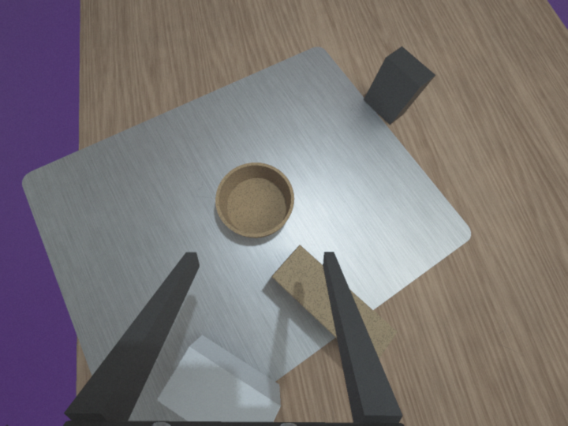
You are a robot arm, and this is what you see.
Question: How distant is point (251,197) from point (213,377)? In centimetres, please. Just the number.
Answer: 18

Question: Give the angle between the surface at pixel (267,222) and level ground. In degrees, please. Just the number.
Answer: 0

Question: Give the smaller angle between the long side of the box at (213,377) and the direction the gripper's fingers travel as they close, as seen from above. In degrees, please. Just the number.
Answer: 30

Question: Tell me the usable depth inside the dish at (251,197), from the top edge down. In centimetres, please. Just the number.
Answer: 3

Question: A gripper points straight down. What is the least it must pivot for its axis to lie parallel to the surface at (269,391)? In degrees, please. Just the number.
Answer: 0

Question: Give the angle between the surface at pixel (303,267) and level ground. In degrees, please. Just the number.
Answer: 0

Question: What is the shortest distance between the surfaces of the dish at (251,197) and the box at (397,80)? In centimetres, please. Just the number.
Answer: 18

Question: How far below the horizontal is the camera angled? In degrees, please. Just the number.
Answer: 75

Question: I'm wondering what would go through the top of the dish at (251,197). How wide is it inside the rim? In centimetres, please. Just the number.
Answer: 8

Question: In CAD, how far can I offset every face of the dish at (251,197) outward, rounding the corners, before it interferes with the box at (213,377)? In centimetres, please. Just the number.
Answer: 11

